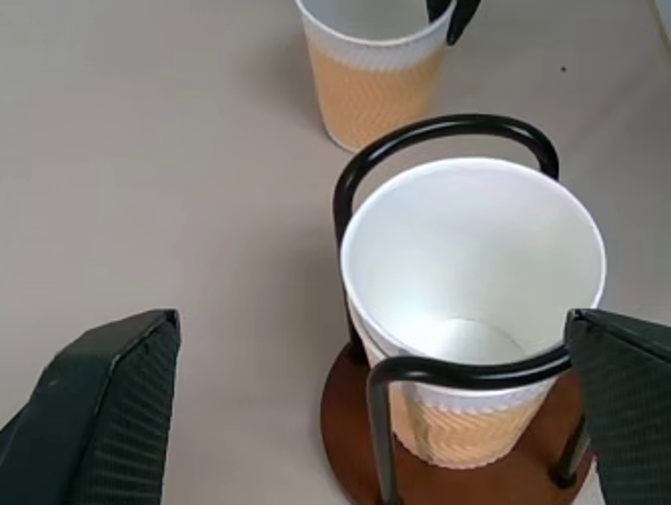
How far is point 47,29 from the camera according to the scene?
18.40 inches

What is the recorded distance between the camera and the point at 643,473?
0.278ft

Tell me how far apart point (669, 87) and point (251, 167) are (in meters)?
0.209

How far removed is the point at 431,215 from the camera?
0.258m

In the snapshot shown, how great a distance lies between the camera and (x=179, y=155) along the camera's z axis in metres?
0.400

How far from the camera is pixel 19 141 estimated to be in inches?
16.51

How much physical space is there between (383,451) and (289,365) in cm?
9.4

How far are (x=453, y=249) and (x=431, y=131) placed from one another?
48 mm

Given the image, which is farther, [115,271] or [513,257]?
[115,271]

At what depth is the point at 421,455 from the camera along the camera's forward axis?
287 millimetres

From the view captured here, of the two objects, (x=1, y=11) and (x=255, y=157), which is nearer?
(x=255, y=157)

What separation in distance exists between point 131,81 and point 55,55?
0.058m

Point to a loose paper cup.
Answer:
[371, 35]

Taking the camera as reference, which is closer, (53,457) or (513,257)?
(53,457)

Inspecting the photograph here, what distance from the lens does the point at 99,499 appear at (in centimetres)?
6.8

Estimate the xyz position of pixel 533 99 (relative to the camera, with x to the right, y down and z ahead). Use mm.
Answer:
(97, -76, 400)

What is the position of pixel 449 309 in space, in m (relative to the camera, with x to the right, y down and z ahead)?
(0.042, 0.021, 0.296)

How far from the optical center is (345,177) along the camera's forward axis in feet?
0.788
